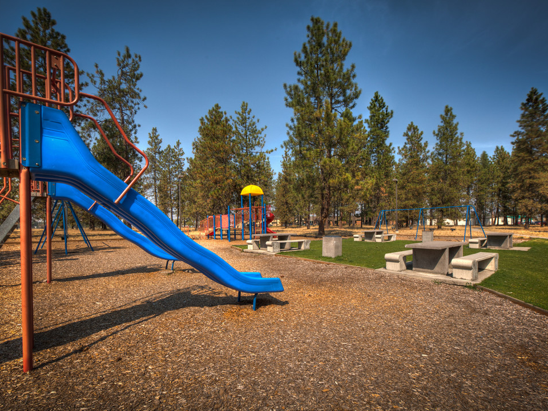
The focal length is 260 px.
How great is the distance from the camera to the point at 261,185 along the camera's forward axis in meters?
35.0

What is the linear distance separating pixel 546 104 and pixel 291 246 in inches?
1662

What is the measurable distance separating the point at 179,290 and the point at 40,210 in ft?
69.0

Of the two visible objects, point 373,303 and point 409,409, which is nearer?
point 409,409

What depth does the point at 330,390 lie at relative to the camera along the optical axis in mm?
2563

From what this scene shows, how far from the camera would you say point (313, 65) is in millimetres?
21700

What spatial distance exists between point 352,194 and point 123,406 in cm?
1973

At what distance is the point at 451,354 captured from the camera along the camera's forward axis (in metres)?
3.21

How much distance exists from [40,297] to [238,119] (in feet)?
88.1

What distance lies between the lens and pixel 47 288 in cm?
638

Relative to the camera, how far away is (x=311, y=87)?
21953 mm

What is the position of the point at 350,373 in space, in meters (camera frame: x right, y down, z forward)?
(0.83, 1.81, 2.82)

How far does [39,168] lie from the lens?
3.12m

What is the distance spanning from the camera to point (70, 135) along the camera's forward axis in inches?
134

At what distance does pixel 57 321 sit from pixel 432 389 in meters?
5.41

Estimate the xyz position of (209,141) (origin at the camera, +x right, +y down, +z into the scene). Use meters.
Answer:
(-6.48, -6.41, 26.55)

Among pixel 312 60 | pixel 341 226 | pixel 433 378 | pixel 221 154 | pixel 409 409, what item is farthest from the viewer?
pixel 341 226

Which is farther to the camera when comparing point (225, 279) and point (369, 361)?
point (225, 279)

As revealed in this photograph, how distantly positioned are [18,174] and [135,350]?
2.67m

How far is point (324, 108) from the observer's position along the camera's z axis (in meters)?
20.7

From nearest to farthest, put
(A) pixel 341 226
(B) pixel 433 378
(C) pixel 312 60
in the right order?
1. (B) pixel 433 378
2. (C) pixel 312 60
3. (A) pixel 341 226

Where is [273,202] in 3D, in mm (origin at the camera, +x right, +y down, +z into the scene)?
(-101, -703, 57257)

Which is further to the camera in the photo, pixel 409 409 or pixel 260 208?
pixel 260 208
